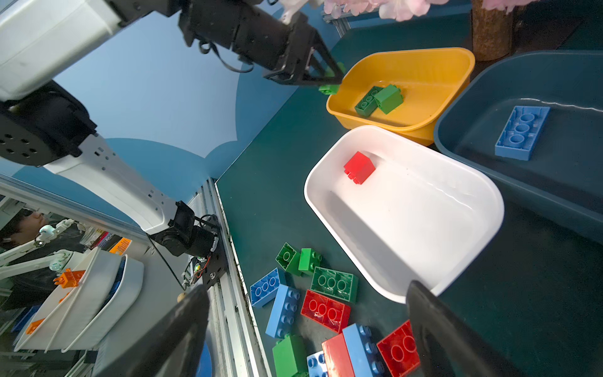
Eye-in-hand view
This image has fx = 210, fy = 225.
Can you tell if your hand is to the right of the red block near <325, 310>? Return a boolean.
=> false
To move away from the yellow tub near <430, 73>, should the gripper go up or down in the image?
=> down
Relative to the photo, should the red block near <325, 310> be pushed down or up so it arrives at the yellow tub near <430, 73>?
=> up
